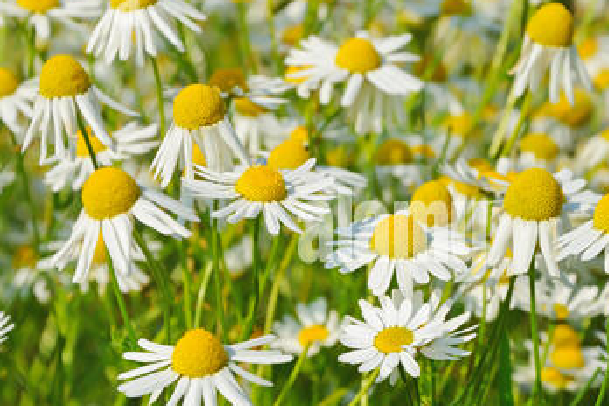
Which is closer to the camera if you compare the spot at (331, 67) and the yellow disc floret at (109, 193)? yellow disc floret at (109, 193)
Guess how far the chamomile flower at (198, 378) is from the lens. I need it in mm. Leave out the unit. 185
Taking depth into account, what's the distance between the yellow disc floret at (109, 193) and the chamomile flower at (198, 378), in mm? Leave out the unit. 28
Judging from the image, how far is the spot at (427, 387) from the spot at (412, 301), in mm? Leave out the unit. 16
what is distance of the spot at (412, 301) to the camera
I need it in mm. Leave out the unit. 200
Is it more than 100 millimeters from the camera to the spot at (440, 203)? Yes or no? Yes.
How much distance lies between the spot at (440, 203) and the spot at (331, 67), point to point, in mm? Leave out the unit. 41
